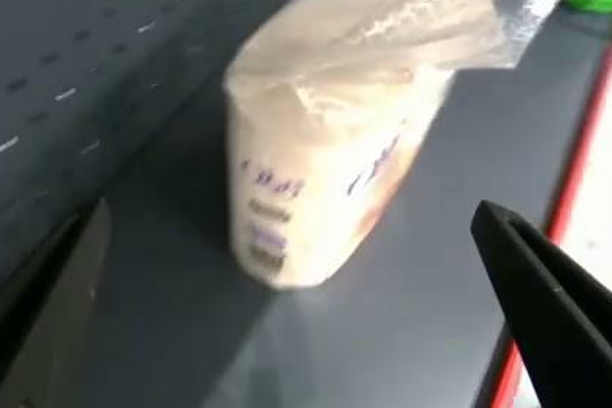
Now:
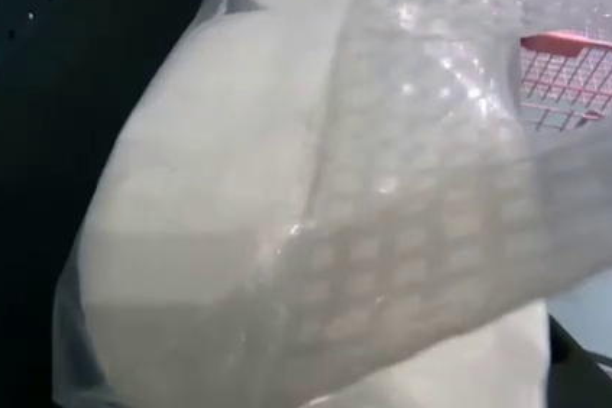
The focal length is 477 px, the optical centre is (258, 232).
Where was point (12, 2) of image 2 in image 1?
[227, 33]
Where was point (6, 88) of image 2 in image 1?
[209, 102]
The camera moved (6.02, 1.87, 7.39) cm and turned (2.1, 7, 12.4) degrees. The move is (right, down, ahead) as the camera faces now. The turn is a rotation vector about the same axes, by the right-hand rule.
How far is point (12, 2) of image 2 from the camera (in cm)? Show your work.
Same point in image 1: (227, 33)
Lens distortion: small
With the camera's turn undone = (227, 33) rotated by (-2.1, -7, -12.4) degrees = (128, 67)
Shift in x = 128 − 12 = 116 px
Pixels from centre = 128 − 258 = -130 px
Depth = (focal length × move right − pixels from centre × move ahead) / shift = (477 × 6.02 − (-130) × 7.39) / 116 = (2871.54 − (-960.7)) / 116 = 3832.24 / 116 = 33.0 cm
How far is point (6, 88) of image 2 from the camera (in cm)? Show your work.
Same point in image 1: (209, 102)
Lens distortion: small
With the camera's turn undone = (209, 102) rotated by (-2.1, -7, -12.4) degrees = (125, 138)
Shift in x = 125 − 6 = 119 px
Pixels from centre = 125 − 258 = -133 px
Depth = (focal length × move right − pixels from centre × move ahead) / shift = (477 × 6.02 − (-133) × 7.39) / 119 = (2871.54 − (-982.87)) / 119 = 3854.41 / 119 = 32.4 cm
